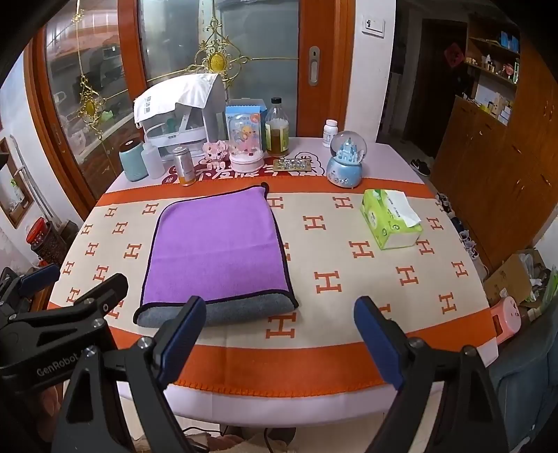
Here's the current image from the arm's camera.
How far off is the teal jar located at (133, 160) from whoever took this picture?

Its depth is about 22.2 inches.

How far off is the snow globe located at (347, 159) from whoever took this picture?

Its depth is about 20.3 inches.

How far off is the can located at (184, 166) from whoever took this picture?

Its depth is about 21.1 inches.

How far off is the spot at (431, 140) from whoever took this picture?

Its depth is about 86.0 inches.

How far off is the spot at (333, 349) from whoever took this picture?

Its depth is about 11.9 inches.

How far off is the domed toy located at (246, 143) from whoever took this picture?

Its depth is about 22.9 inches.

